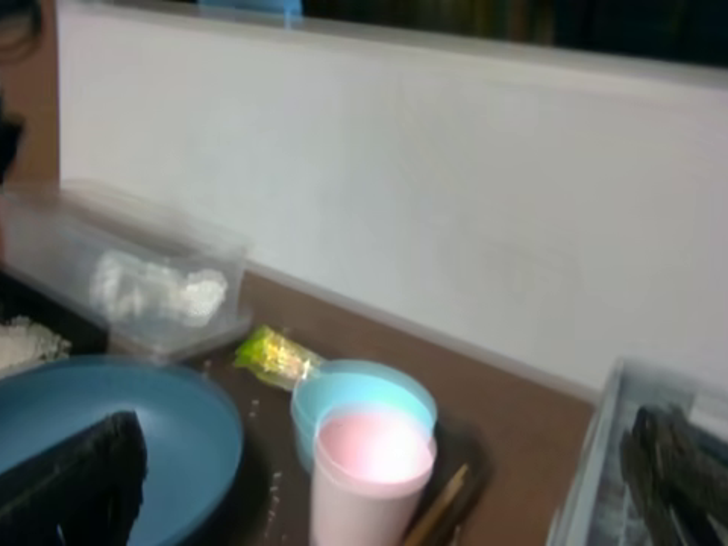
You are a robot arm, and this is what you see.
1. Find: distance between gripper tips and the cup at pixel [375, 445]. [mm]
254
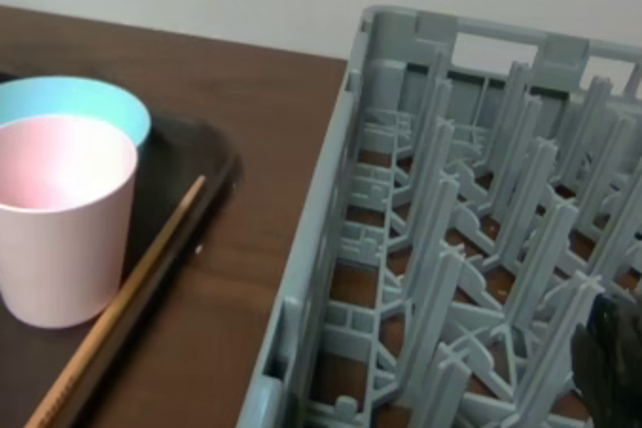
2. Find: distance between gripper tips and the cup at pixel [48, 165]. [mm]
235
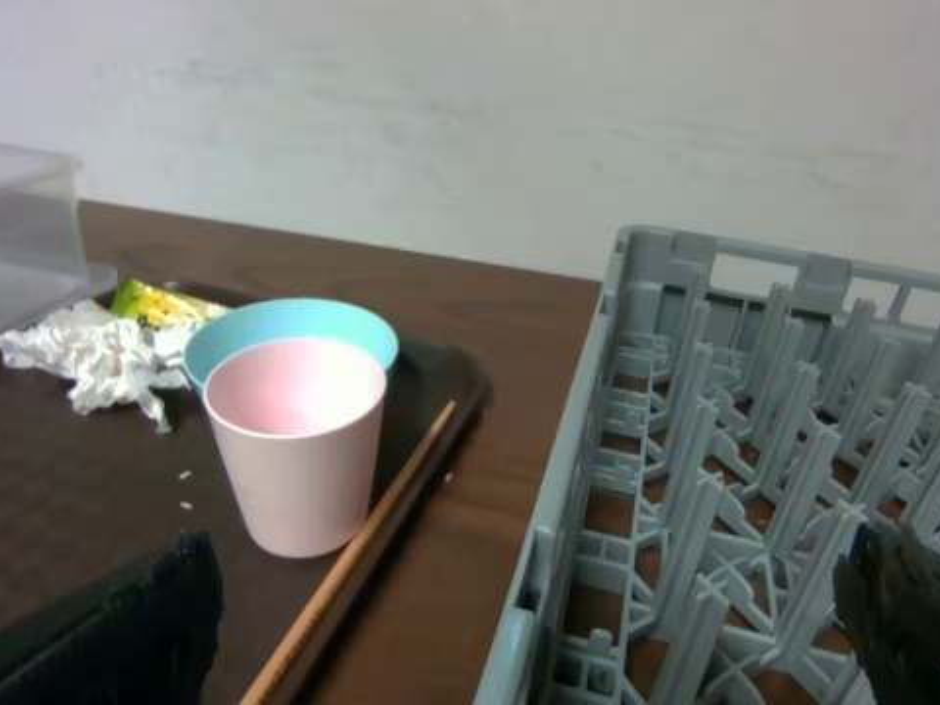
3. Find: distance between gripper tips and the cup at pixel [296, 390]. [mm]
235
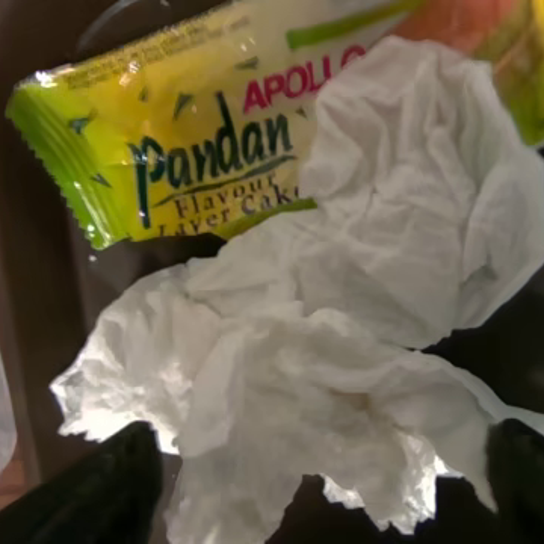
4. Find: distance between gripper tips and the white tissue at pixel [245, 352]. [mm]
23
